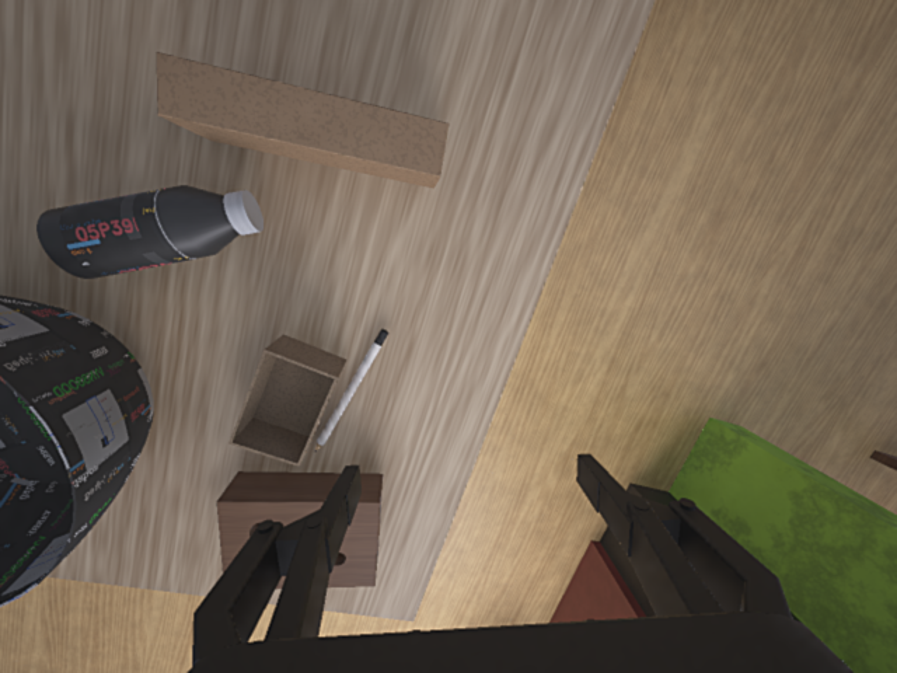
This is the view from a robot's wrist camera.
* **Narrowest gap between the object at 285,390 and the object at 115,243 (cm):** 7.9
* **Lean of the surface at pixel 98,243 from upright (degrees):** 79
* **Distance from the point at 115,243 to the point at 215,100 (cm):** 11.9
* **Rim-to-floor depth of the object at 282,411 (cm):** 4.2
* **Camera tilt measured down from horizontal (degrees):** 73
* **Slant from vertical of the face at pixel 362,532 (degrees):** 90
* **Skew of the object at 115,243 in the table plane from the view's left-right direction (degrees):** 11
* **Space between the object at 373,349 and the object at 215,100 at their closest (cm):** 12.8
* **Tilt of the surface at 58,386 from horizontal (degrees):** 84
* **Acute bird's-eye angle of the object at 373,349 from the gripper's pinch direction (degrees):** 57
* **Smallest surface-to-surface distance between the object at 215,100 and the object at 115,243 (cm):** 3.2
